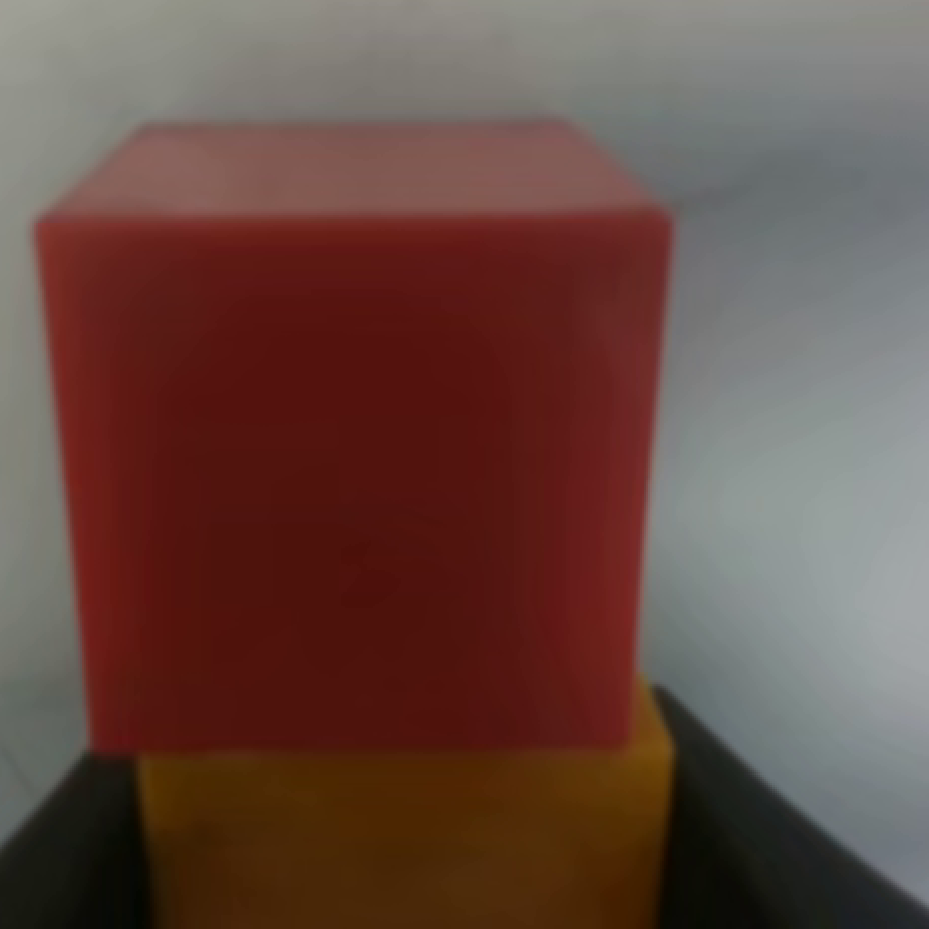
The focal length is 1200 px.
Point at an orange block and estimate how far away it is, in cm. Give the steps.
Position in the image: (506, 839)
Endpoints: (152, 870), (670, 803)
Size in the image = sqrt((670 - 152)^2 + (870 - 803)^2) = 522 px
Real size: about 4.3 cm
Depth = focal length * real size / size in the image = 1200 * 4.3 / 522 = 9.9 cm
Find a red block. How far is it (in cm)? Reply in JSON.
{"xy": [360, 352], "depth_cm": 7.9}
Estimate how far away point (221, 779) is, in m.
0.10
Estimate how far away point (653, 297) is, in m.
0.08
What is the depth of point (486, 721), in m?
0.09
